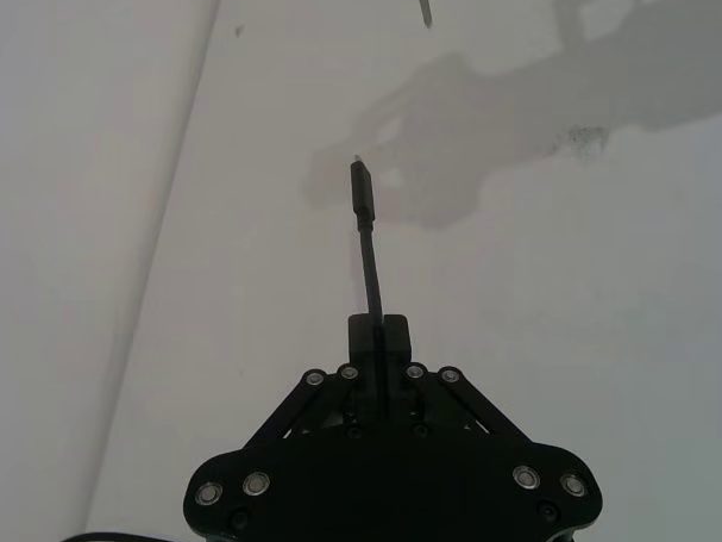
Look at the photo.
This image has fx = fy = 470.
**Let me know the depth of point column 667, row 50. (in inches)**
8.1 in

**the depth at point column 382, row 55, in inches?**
11.0 in

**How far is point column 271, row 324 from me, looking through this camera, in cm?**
26.8 cm

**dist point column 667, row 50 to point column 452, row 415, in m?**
0.192 m

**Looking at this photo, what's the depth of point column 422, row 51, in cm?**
26.6 cm

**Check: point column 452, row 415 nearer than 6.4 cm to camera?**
no

